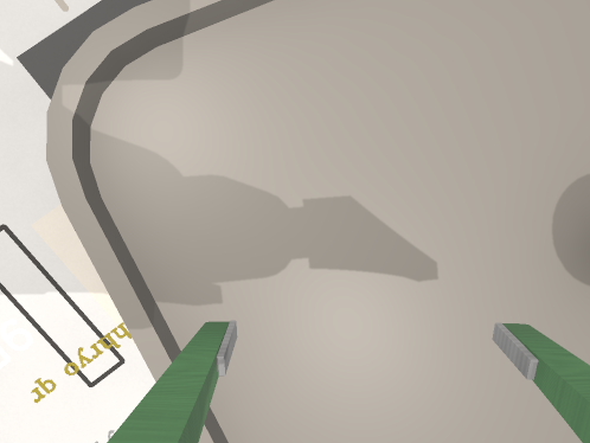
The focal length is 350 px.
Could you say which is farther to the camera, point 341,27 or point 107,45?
point 341,27

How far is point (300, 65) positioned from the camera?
0.392 feet

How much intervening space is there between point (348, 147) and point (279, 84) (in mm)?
32

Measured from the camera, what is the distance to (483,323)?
0.135 metres

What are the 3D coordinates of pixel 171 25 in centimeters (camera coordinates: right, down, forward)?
(-3.8, -5.9, 10.4)

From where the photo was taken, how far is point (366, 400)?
0.427 feet

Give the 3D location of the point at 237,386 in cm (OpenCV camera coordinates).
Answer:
(-2.1, 5.9, 12.3)

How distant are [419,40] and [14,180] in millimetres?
146

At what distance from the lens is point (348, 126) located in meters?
0.123

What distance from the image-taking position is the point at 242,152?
118mm

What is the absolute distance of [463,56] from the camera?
128 mm

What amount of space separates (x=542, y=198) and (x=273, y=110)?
109mm

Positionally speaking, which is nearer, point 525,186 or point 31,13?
point 31,13

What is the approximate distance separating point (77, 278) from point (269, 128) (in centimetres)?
8.2

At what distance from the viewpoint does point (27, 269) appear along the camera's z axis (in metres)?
0.114

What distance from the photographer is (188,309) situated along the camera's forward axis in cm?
11.9
